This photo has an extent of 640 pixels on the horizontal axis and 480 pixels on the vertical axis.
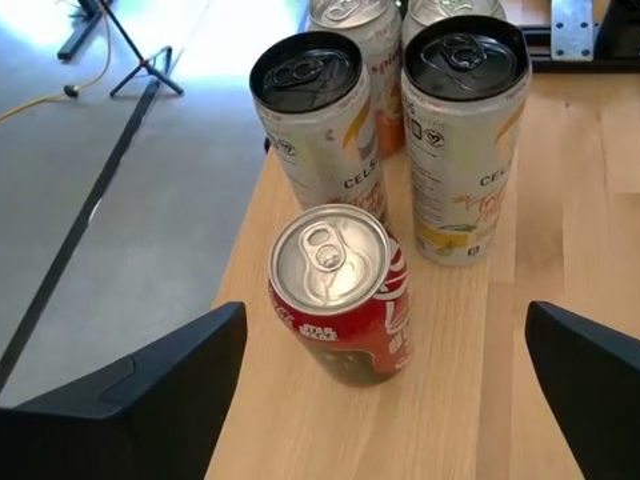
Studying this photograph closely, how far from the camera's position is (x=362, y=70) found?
7.63 inches

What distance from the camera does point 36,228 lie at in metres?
1.820

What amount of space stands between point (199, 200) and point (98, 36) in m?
1.459

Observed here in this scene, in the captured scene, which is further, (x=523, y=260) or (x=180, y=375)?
(x=523, y=260)

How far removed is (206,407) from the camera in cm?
8.5

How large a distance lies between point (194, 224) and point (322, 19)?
1.478 metres

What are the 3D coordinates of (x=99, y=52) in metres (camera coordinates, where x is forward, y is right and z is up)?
(2.394, -1.195, 1.017)

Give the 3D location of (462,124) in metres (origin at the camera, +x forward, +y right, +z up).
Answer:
(0.182, 0.061, 0.049)

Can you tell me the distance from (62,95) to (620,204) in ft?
8.346

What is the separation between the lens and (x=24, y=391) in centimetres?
145.5

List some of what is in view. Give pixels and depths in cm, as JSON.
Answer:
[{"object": "red cola can", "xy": [344, 300], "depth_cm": 17.6}]

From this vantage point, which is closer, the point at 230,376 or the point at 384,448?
the point at 230,376

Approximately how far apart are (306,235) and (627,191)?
0.435m

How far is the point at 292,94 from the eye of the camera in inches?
7.83

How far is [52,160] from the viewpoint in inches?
79.37

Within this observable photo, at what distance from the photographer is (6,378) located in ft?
4.905

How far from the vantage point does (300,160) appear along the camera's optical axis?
0.216 meters
